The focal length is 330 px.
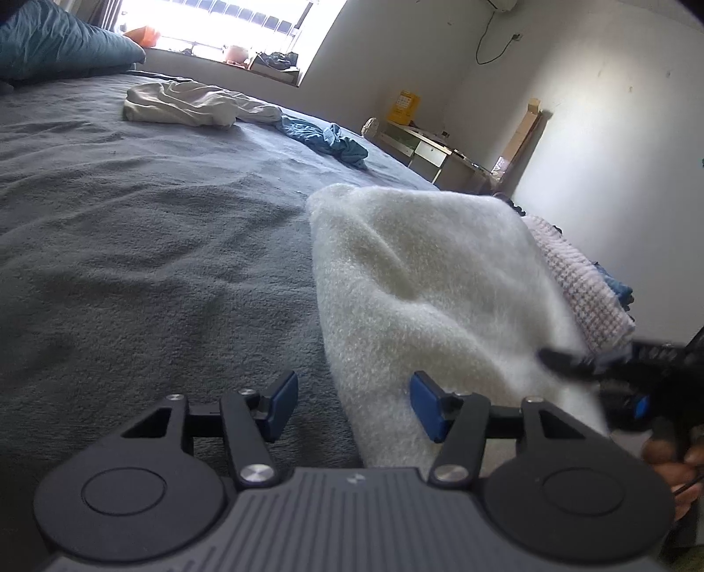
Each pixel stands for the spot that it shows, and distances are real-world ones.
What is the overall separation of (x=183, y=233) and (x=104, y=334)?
0.125 metres

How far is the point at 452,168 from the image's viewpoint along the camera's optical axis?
186.0 centimetres

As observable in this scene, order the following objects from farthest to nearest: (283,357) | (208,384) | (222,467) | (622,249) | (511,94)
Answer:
(511,94) → (622,249) → (283,357) → (208,384) → (222,467)

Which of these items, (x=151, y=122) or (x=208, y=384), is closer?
(x=208, y=384)

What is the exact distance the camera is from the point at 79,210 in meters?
0.194

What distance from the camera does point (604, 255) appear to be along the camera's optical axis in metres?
1.437

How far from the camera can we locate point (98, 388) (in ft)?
0.387

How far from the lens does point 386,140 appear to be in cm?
217.7

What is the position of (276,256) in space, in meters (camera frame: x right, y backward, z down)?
(-0.067, -0.276, -0.039)

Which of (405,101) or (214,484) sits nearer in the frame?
(214,484)

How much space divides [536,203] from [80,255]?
2.186 m

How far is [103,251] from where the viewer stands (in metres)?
0.178

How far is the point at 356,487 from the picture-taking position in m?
0.060

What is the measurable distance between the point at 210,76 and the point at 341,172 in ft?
5.799

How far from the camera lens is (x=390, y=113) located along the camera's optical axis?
84.73 inches

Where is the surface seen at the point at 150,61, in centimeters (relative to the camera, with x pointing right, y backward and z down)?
(-126.9, -132.4, -149.6)

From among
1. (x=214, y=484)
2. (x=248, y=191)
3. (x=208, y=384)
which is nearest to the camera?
(x=214, y=484)

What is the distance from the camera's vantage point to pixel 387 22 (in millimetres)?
1726

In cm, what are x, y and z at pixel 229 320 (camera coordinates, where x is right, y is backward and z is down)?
(-7.7, -19.4, 1.2)

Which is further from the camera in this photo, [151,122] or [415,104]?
[415,104]

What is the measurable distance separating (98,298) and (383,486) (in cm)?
18.7

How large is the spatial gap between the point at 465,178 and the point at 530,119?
0.652 metres

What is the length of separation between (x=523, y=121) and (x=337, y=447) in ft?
7.700
